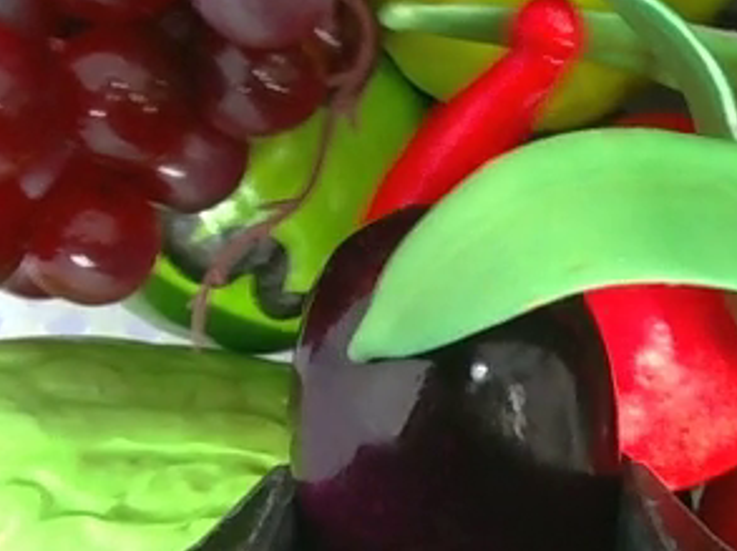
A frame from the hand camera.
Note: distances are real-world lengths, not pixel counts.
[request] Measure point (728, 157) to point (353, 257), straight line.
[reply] 4.5 centimeters
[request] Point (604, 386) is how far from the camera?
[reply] 12.0 centimeters
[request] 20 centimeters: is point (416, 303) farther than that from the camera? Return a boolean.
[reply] false
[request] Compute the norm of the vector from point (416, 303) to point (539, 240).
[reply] 1.5 centimeters
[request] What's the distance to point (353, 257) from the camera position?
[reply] 12.0 centimeters
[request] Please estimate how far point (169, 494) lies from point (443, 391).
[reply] 8.0 centimeters
